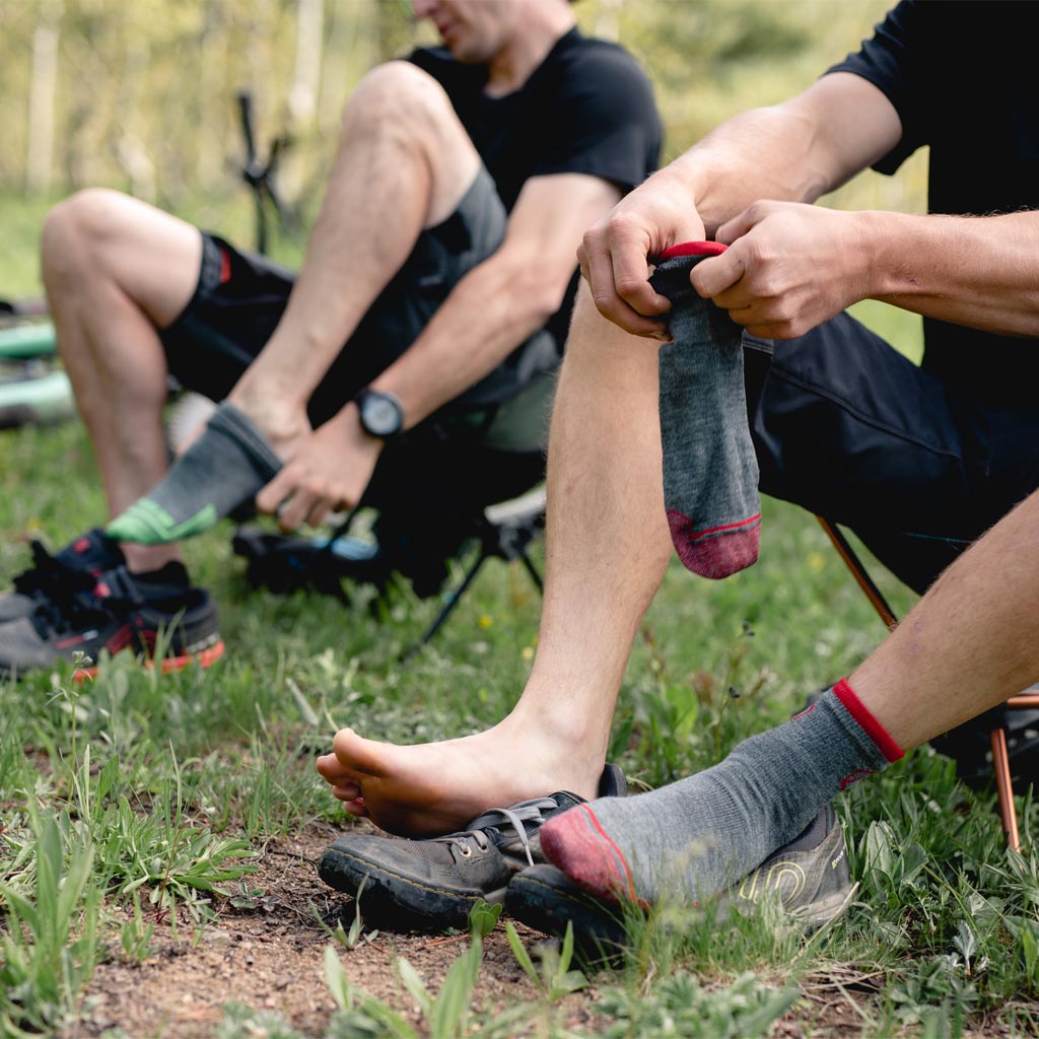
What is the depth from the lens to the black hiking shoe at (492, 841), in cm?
140.6
